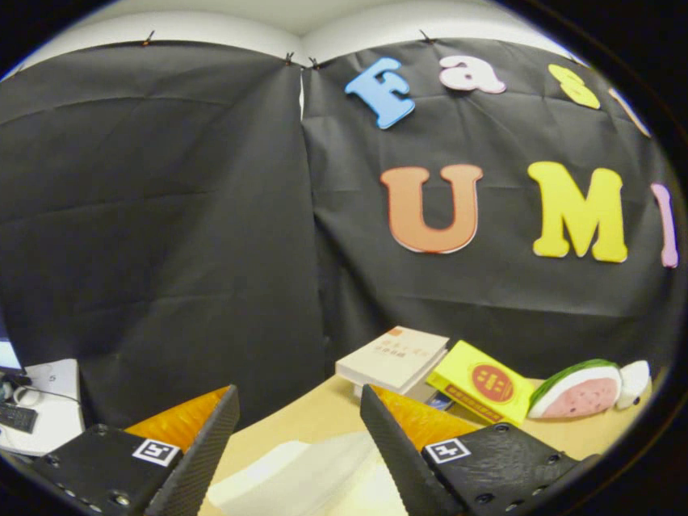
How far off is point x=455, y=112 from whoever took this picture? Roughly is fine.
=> 69 centimetres
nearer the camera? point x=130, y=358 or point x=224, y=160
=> point x=130, y=358
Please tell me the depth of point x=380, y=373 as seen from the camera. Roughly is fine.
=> 45 centimetres
